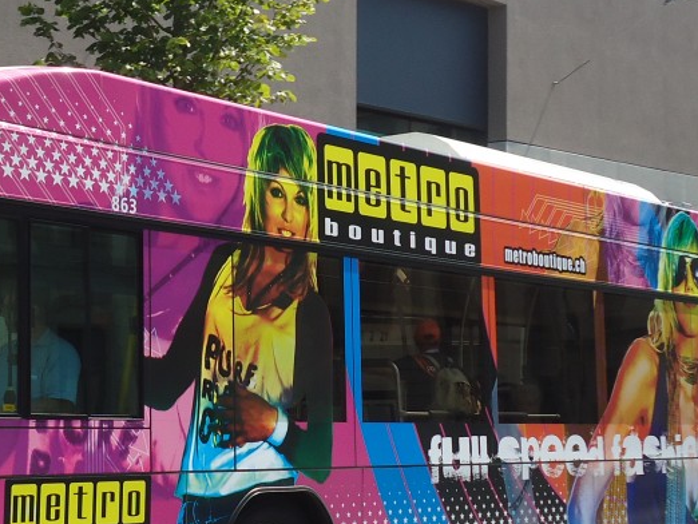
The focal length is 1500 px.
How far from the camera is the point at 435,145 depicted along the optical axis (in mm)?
10374

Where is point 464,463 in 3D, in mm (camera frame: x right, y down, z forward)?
(729, 1277, 9591)

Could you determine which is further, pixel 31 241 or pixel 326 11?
pixel 326 11

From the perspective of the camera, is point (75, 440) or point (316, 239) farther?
point (316, 239)

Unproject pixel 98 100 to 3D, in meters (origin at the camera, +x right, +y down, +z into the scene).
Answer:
(-1.23, -0.79, 7.36)

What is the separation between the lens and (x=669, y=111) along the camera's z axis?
90.5 ft

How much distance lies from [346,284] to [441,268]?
0.99 meters

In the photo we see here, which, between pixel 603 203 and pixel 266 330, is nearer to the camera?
pixel 266 330

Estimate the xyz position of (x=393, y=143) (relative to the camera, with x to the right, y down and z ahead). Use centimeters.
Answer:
(28, -74, 949)

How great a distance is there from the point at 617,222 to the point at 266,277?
414 cm

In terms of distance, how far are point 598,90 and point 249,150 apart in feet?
60.0

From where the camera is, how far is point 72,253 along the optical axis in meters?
7.10

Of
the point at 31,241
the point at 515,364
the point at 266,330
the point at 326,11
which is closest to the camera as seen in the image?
the point at 31,241

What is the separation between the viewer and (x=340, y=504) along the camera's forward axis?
8.55 meters

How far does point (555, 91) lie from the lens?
978 inches

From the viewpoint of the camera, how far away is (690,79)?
28.2m

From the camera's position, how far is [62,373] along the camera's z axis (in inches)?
275

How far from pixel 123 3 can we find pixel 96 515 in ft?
19.2

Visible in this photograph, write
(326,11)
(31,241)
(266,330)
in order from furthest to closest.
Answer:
1. (326,11)
2. (266,330)
3. (31,241)

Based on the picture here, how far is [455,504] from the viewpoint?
9.46 m

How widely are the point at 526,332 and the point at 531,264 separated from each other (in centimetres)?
50

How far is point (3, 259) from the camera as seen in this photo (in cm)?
677

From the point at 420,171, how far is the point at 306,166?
114 centimetres
